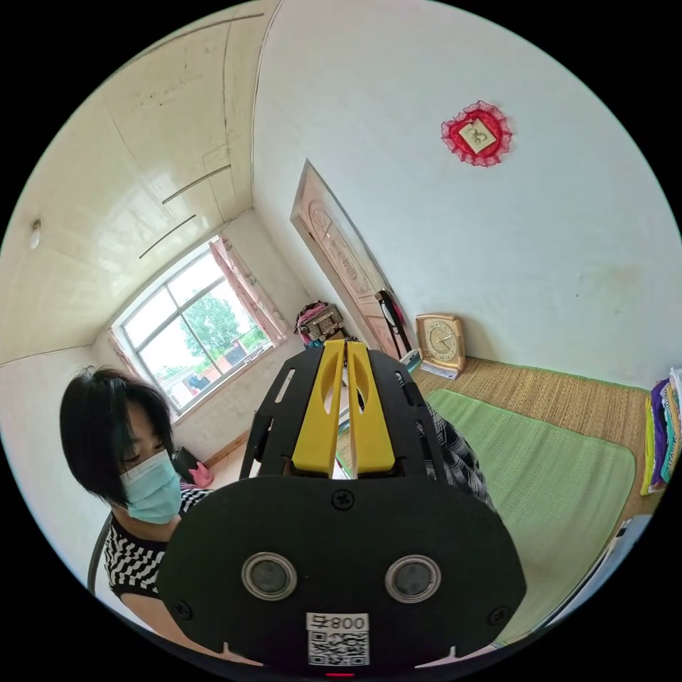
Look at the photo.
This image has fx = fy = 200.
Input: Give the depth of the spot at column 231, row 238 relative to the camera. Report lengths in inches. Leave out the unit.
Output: 92.9
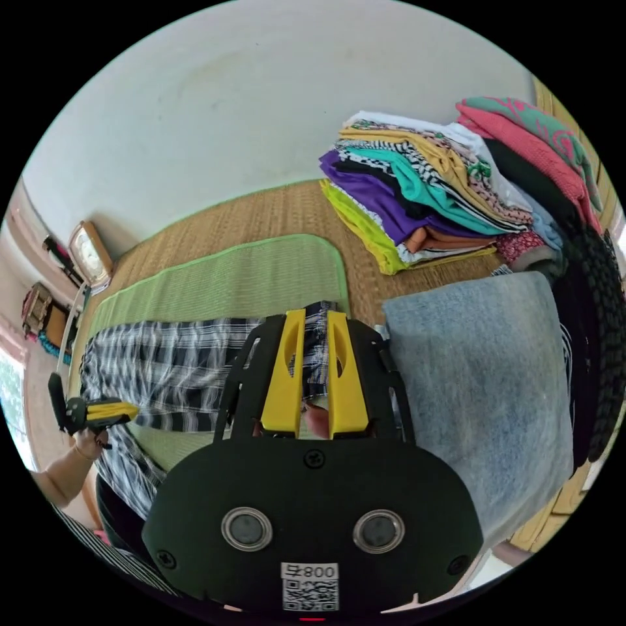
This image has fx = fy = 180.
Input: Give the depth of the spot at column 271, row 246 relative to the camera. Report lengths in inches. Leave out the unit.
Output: 13.3
